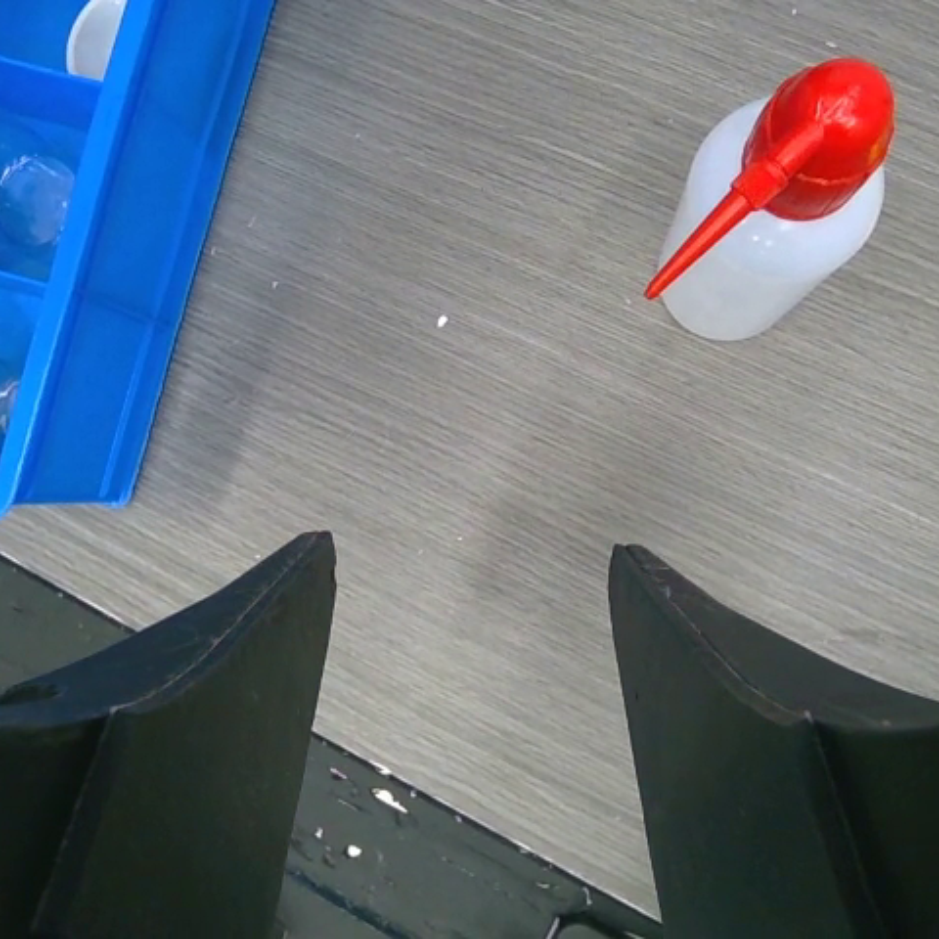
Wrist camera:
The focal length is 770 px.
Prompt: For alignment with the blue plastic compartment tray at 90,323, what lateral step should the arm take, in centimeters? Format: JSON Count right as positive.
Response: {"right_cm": -15}

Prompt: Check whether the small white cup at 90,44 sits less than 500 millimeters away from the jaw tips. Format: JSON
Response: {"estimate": true}

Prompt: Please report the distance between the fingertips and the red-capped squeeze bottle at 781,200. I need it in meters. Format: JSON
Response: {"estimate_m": 0.14}

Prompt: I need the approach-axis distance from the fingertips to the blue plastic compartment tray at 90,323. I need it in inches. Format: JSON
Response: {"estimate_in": 6}

